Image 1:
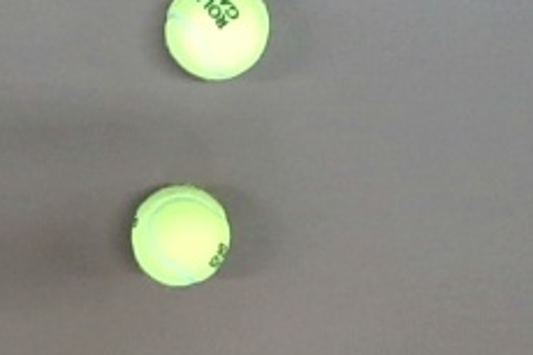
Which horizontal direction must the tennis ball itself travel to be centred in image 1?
right

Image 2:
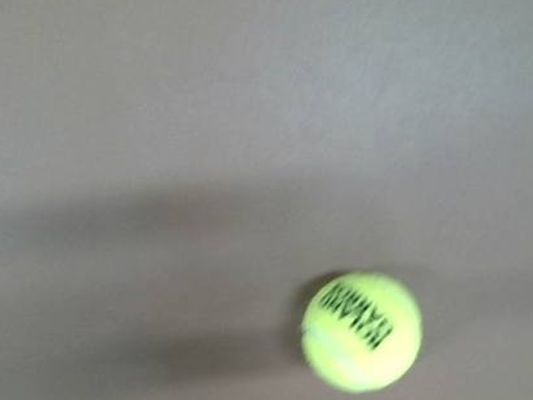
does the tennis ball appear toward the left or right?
right

